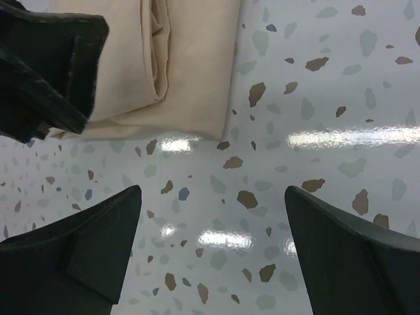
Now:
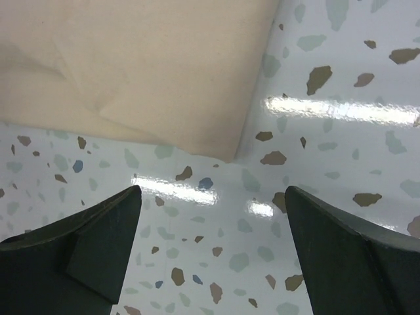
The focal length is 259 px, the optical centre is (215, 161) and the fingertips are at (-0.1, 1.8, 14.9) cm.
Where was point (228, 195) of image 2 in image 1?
[202, 200]
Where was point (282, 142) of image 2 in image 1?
[237, 148]
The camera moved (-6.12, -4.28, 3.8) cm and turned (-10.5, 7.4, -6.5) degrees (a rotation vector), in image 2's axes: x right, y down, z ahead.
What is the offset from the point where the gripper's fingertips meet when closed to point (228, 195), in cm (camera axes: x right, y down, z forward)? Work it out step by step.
Same point in image 1: (202, 200)
Lens distortion: small
Corrected for the turn = (202, 200) rotated by (10.5, -7.4, 6.5) degrees = (167, 149)
Shift in x = 167 - 228 = -61 px
Pixels from centre = 167 - 215 = -48 px
Depth = (focal length · move right - pixels from centre · move ahead) / shift = (259 · (-6.12) - (-48) · 3.8) / (-61) = (-1585.08 - (-182.4)) / (-61) = -1402.68 / (-61) = 23.0 cm
Right of the camera = (x - centre x) · depth / focal length = (228 - 215) · 23.0 / 259 = 1.2 cm
Down from the camera = (y - centre y) · depth / focal length = (195 - 161) · 23.0 / 259 = 3.0 cm
From the fingertips = (right, down, depth) - fingertips = (1.2, 3.0, 23.0) - (-0.1, 1.8, 14.9) = (1.3, 1.2, 8.1) cm
Between the fingers? no
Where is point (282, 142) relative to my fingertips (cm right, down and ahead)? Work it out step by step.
Same point in image 1: (237, 148)
Lens distortion: small
Corrected for the turn = (237, 148) rotated by (10.5, -7.4, 6.5) degrees = (208, 100)
Shift in x = 208 - 282 = -74 px
Pixels from centre = 208 - 215 = -7 px
Depth = (focal length · move right - pixels from centre · move ahead) / shift = (259 · (-6.12) - (-7) · 3.8) / (-74) = (-1585.08 - (-26.6)) / (-74) = -1558.48 / (-74) = 21.1 cm
Right of the camera = (x - centre x) · depth / focal length = (282 - 215) · 21.1 / 259 = 5.5 cm
Down from the camera = (y - centre y) · depth / focal length = (142 - 161) · 21.1 / 259 = -1.5 cm
From the fingertips = (right, down, depth) - fingertips = (5.5, -1.5, 21.1) - (-0.1, 1.8, 14.9) = (5.6, -3.3, 6.2) cm
Between the fingers? no
